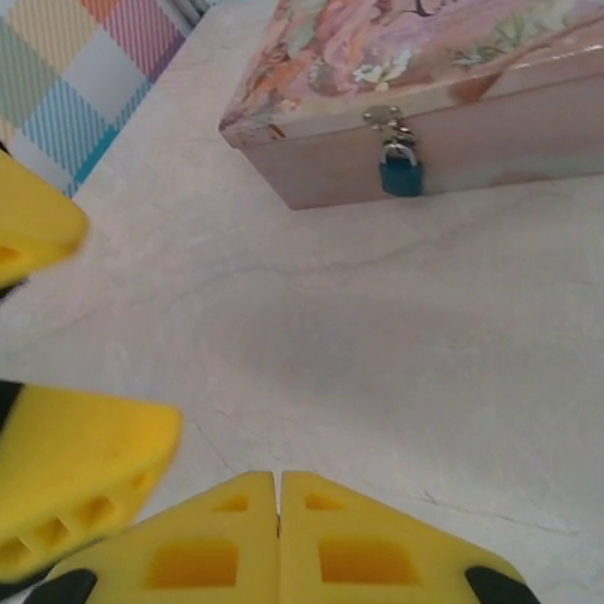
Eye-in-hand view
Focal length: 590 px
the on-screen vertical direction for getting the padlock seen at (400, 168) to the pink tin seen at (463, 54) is up
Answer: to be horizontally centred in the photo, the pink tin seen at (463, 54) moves left.
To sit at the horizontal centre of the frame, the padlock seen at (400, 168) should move left.
